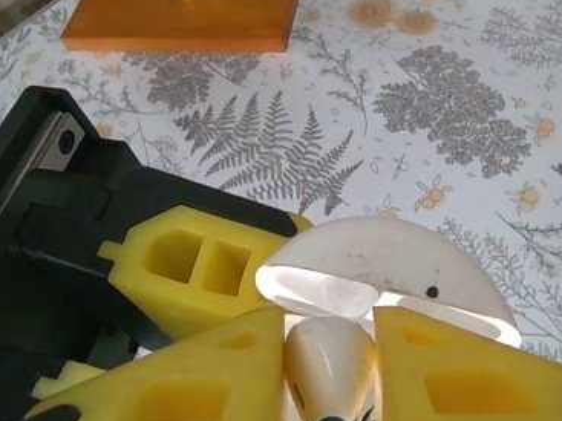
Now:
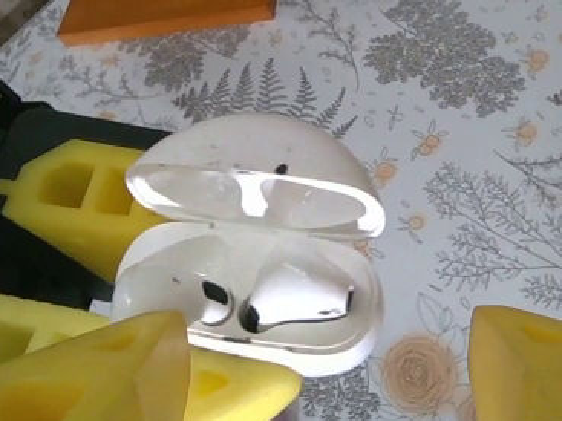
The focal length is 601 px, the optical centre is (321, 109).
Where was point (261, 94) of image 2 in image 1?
[266, 125]
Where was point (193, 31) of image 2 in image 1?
[202, 53]
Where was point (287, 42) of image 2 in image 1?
[297, 76]
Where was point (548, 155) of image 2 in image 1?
[549, 223]
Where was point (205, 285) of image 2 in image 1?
moved
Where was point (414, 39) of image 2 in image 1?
[425, 91]
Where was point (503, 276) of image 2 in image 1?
hidden
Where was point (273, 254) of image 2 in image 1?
moved
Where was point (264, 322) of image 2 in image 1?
moved
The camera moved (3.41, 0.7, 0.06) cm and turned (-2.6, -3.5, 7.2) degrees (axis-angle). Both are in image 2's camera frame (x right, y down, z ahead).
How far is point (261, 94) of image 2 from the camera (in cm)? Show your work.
In image 1: (266, 125)
Lens distortion: small
Corrected for the turn = (266, 125) rotated by (2.6, 3.5, -7.2) degrees = (304, 102)
Parallax in x = 304 − 261 = 43 px
Pixels from centre = 304 − 321 = -17 px
Depth = (focal length × move right − pixels from centre × move ahead) ÷ parallax = (601 × 3.41 − (-17) × 0.06) ÷ 43 = (2049.41 − (-1.02)) ÷ 43 = 2050.43 ÷ 43 = 47.7 cm
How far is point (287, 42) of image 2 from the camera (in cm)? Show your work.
In image 1: (297, 76)
Lens distortion: small
Corrected for the turn = (297, 76) rotated by (2.6, 3.5, -7.2) degrees = (328, 50)
Parallax in x = 328 − 287 = 41 px
Pixels from centre = 328 − 321 = 7 px
Depth = (focal length × move right − pixels from centre × move ahead) ÷ parallax = (601 × 3.41 − 7 × 0.06) ÷ 41 = (2049.41 − 0.42) ÷ 41 = 2048.99 ÷ 41 = 50.0 cm
